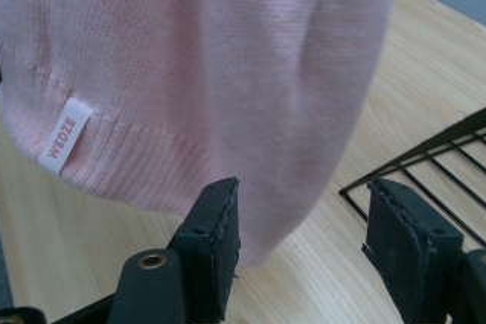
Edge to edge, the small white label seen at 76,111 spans 1.2 cm.
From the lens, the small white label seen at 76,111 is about 15.5 cm away.
